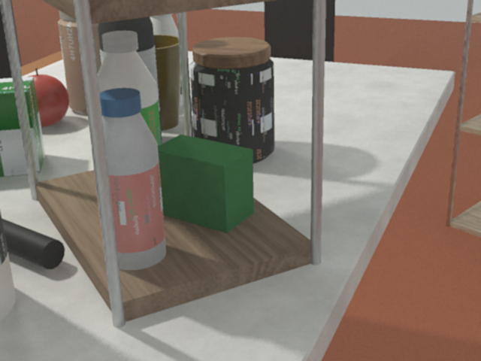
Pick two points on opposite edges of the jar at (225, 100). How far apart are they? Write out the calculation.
Actual size ≈ 8.7 cm
Opposite edges: (192, 100), (274, 100)
Apparent size = 274 - 192 = 82 px
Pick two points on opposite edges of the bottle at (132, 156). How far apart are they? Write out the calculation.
Actual size ≈ 13.7 cm
Opposite edges: (124, 88), (145, 267)
Apparent size = √((145 - 124)² + (267 - 88)²) = 180 px
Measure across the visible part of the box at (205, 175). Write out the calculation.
Actual size ≈ 7.6 cm
Opposite edges: (205, 140), (205, 227)
Apparent size = 227 - 140 = 87 px
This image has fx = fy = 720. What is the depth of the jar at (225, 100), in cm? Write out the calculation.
Distance = focal length × actual size / apparent size = 720 × 8.7 / 82 = 76.4 cm
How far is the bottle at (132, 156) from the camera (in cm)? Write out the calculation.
Distance = focal length × actual size / apparent size = 720 × 13.7 / 180 = 54.8 cm
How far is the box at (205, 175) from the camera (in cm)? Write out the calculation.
Distance = focal length × actual size / apparent size = 720 × 7.6 / 87 = 62.9 cm
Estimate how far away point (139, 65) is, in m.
0.629
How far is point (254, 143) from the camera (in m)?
0.765
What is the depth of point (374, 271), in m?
2.002
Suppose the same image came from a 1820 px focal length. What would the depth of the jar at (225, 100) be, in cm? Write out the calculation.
Distance = focal length × actual size / apparent size = 1820 × 8.7 / 82 = 193.1 cm
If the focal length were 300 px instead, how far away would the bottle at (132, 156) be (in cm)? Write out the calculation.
Distance = focal length × actual size / apparent size = 300 × 13.7 / 180 = 22.8 cm
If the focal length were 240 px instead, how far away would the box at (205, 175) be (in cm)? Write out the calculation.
Distance = focal length × actual size / apparent size = 240 × 7.6 / 87 = 21.0 cm
